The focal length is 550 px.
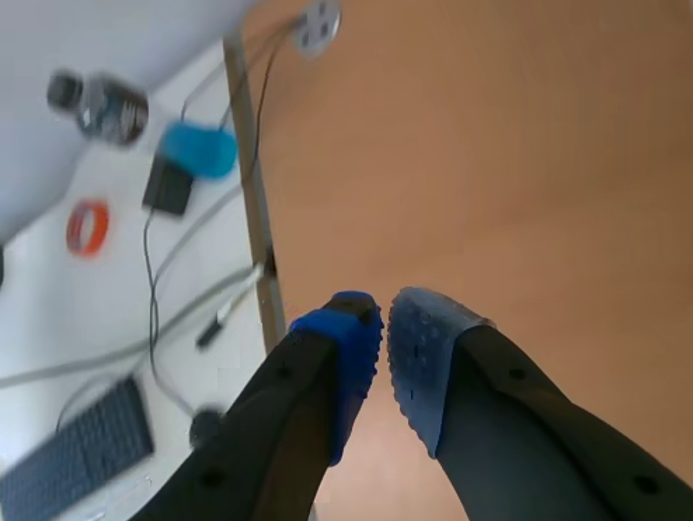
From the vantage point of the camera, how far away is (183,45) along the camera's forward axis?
0.799m

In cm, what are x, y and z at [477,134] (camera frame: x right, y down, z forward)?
(12.4, -11.9, 53.0)

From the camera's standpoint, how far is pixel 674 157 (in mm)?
429

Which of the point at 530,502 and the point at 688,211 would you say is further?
the point at 688,211

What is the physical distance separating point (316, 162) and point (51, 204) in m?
0.729

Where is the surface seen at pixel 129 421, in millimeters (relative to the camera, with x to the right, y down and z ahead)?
(-292, 218, 725)

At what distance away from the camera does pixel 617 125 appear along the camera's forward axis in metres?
0.458

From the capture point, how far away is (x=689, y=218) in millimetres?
416

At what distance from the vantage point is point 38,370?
0.904 m

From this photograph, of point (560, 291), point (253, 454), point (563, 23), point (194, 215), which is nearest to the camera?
point (253, 454)

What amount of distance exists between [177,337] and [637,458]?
70.0 cm

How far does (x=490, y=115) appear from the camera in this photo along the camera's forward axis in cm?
52.7

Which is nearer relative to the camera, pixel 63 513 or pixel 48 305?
pixel 63 513

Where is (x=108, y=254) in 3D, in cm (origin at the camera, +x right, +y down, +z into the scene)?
(-36.6, -0.9, 84.0)

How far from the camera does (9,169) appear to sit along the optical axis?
0.978 metres

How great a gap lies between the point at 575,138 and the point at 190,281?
48.5cm

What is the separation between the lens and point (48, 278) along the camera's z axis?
3.084 feet

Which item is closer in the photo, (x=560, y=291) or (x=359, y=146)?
(x=560, y=291)

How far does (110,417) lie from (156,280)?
0.203m

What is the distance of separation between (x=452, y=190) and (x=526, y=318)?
0.143 m

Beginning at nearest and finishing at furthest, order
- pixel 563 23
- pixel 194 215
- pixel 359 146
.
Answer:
pixel 563 23 → pixel 359 146 → pixel 194 215

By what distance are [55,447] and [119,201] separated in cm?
39.0

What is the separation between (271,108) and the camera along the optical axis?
705 millimetres
